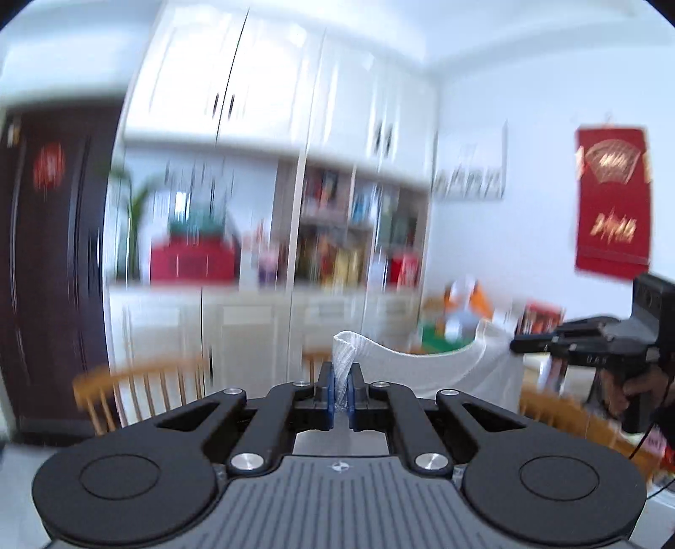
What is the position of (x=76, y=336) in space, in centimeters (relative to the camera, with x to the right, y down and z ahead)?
(-155.9, 25.9, 134.2)

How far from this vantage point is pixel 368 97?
1492mm

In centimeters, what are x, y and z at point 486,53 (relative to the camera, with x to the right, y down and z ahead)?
(85.6, -141.1, 130.1)

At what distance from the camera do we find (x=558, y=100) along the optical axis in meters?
1.079

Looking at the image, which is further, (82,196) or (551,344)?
(82,196)

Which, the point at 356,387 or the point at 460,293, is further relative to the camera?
the point at 460,293

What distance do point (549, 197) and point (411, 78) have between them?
1113mm

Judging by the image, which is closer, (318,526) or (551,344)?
(318,526)

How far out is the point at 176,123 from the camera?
1074 mm

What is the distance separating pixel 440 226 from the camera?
185.5cm

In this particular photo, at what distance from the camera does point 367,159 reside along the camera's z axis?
1573mm

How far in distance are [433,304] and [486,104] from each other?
1.274 meters

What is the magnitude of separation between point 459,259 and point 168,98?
1739 mm

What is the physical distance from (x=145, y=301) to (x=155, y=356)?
9.88 inches

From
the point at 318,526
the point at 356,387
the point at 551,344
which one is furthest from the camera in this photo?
the point at 551,344

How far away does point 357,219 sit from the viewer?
1.720m

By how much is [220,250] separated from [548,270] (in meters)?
1.539

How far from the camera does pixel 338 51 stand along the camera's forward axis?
1346 millimetres

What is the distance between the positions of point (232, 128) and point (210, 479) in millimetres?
1466

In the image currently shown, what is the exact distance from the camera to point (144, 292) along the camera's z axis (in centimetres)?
117.4

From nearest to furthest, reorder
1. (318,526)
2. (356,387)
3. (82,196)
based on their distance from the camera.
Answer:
(318,526) → (356,387) → (82,196)

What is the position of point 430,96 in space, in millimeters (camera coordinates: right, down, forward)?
(581, -1277, 1699)

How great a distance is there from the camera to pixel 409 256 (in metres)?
1.903
